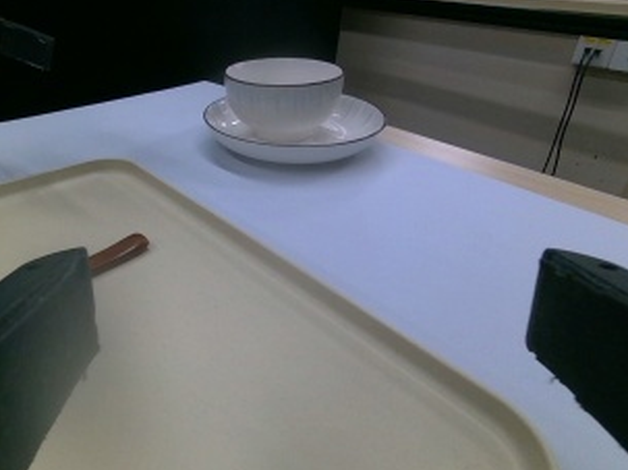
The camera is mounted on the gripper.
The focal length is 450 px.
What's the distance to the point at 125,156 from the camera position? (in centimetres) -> 41.7 cm.
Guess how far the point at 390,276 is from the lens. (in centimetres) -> It's roughly 28.6 cm from the lens.
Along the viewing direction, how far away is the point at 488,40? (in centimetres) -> The point at 488,40 sits about 136.6 cm away.
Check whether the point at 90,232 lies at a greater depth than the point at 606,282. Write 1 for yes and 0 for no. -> 1
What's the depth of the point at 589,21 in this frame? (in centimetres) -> About 115.0 cm.
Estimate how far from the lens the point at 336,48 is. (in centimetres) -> It's 154.5 cm away.
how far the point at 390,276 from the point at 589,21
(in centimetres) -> Approximately 119.1 cm.
